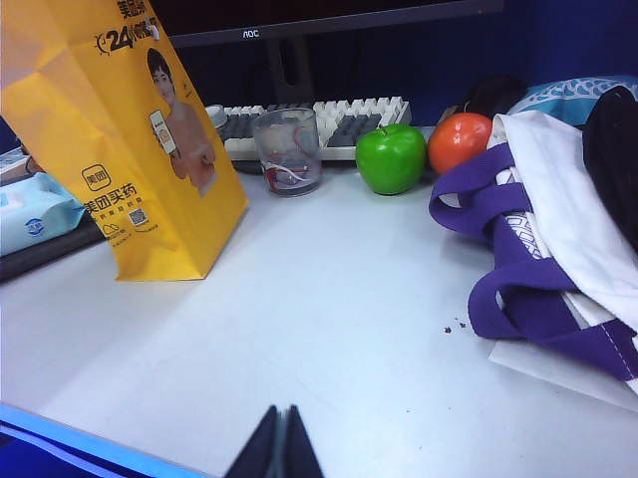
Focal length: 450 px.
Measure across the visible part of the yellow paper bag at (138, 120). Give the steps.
Physical size: about 14.7 cm
Edge pixels: (46, 169), (195, 91)
Apparent size = sqrt((195 - 46)^2 + (169 - 91)^2) = 168 px
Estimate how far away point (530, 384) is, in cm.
27.3
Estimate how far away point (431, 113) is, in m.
0.696
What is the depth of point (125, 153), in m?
0.359
